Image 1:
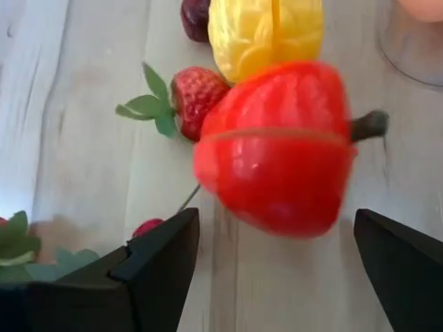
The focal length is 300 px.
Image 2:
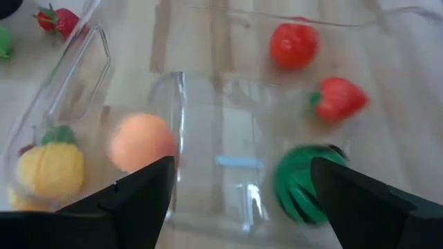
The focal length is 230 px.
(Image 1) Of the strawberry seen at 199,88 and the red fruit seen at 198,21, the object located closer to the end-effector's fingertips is the strawberry.
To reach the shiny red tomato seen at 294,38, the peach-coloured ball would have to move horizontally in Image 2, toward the right.
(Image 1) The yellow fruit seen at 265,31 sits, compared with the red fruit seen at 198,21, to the right in the photo.
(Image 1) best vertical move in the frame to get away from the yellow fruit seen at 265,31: down
